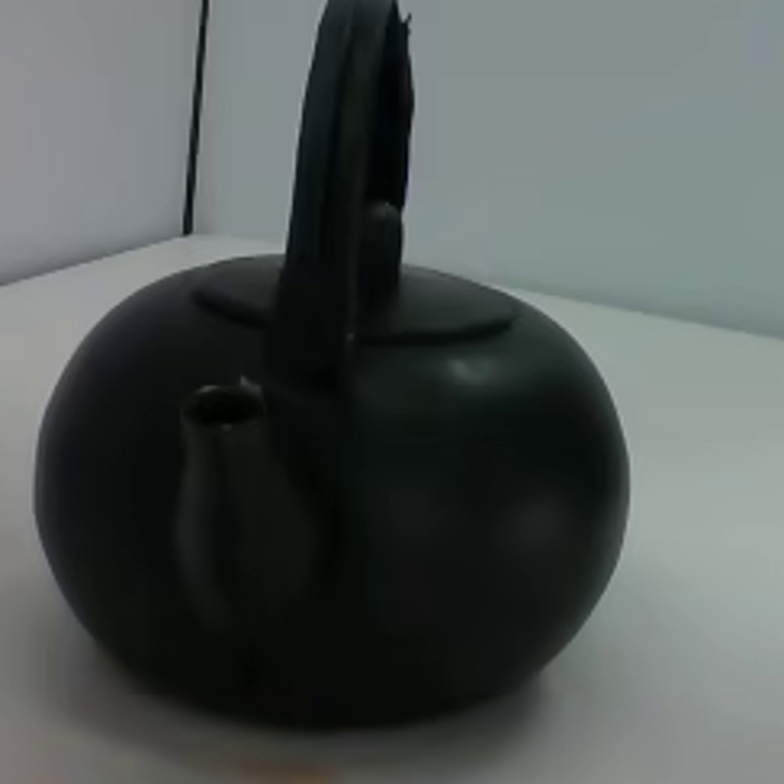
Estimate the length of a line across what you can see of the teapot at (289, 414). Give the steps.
Real span ≈ 11.5 cm
Opposite edges: (44, 549), (506, 296)
Span in the image = sqrt((506 - 44)^2 + (549 - 296)^2) = 527 px
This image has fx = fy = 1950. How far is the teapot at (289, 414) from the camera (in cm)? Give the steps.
Distance = focal length * real span / span in the image = 1950 * 11.5 / 527 = 42.6 cm
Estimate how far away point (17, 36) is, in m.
0.770
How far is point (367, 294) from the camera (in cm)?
41.9
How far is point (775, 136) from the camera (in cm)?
82.7
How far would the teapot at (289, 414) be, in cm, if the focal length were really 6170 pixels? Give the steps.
Distance = focal length * real span / span in the image = 6170 * 11.5 / 527 = 134.6 cm
